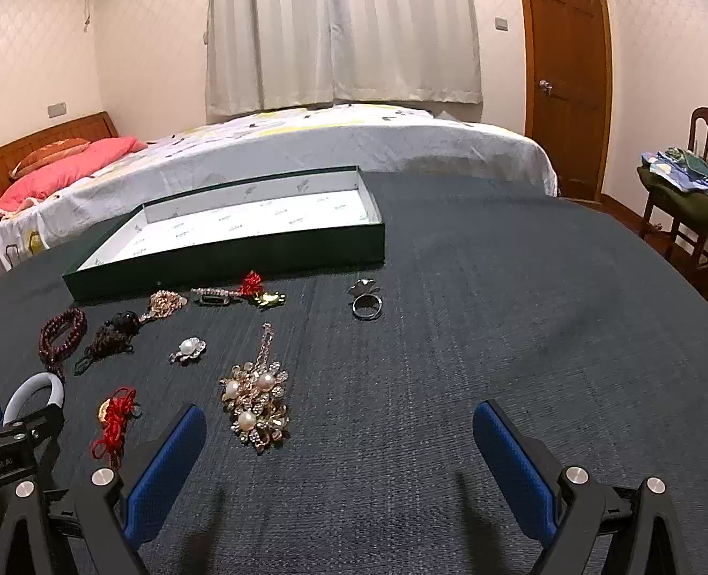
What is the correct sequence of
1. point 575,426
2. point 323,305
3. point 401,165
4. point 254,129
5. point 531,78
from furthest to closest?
1. point 531,78
2. point 254,129
3. point 401,165
4. point 323,305
5. point 575,426

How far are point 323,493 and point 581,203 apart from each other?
2.730 meters

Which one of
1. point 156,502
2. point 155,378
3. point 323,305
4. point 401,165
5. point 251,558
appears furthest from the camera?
point 401,165

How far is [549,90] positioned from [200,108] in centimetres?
231.1

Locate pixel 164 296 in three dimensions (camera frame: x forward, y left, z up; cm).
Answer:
(23.5, 15.2, -0.4)

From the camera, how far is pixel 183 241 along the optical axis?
346mm

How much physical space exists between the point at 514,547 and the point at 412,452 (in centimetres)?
6.4

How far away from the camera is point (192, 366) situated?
0.182 meters

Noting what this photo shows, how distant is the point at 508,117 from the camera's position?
5.913 ft

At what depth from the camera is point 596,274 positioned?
245 mm

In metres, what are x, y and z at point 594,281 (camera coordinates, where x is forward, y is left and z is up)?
(0.237, -0.214, 0.010)

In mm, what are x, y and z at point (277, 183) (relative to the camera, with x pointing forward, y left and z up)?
(423, 101, 143)

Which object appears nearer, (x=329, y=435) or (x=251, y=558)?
(x=251, y=558)

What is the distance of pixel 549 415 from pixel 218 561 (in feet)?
0.550

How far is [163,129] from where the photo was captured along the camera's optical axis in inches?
70.19

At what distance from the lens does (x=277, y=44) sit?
4.882ft

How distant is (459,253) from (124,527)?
0.942ft

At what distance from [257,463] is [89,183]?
3.334 feet

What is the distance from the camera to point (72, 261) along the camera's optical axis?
0.359 m

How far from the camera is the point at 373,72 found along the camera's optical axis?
1.599 metres

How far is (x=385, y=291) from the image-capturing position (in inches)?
9.29

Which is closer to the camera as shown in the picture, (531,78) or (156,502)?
(156,502)

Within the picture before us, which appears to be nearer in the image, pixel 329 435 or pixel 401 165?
pixel 329 435
